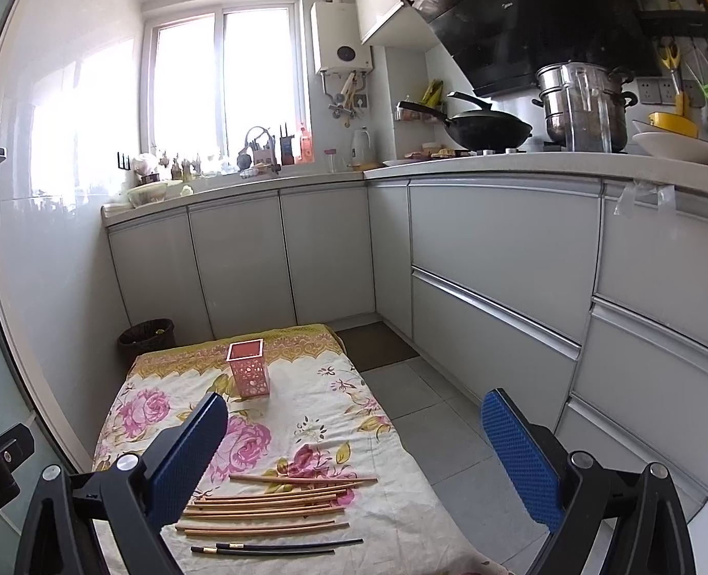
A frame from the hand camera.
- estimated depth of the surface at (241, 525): 33 centimetres
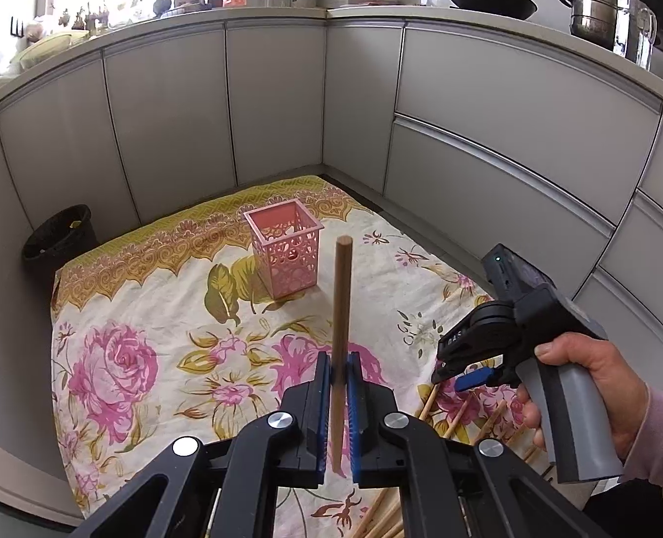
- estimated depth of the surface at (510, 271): 21 centimetres
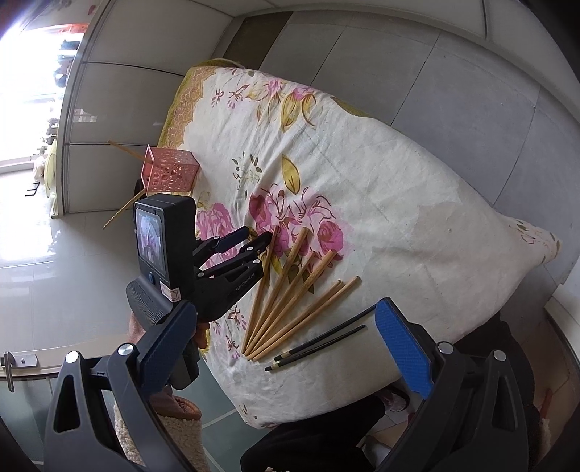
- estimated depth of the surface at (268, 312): 30 centimetres
